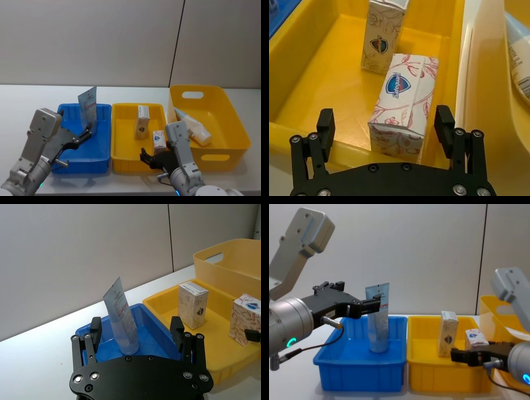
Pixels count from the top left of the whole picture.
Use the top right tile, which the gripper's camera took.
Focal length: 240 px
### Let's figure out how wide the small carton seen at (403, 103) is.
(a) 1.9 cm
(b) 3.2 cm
(b)

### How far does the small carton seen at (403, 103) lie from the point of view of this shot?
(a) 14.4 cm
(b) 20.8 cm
(a)

